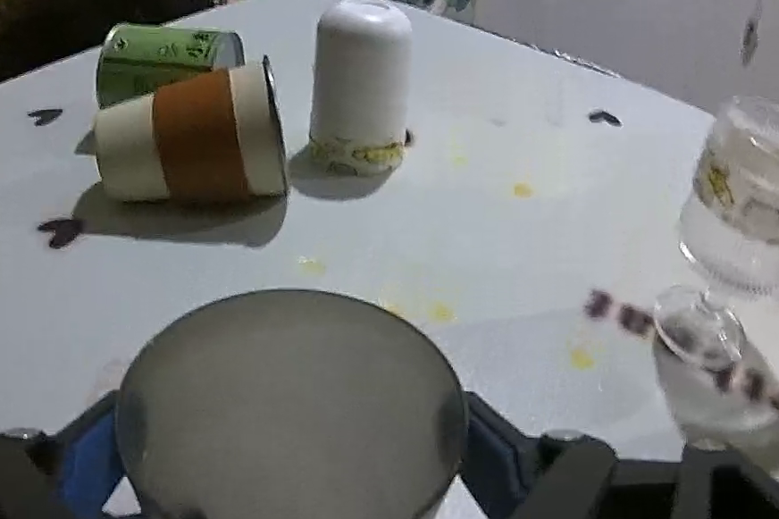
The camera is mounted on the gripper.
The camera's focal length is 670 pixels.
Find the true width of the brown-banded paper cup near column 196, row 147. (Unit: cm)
7.0cm
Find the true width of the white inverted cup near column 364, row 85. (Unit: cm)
5.9cm
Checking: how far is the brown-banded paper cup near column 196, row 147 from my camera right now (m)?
0.349m
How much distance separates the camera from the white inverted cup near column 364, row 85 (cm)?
38.9cm
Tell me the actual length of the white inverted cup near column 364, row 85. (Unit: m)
0.109m
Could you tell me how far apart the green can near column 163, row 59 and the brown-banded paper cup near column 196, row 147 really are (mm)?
95mm
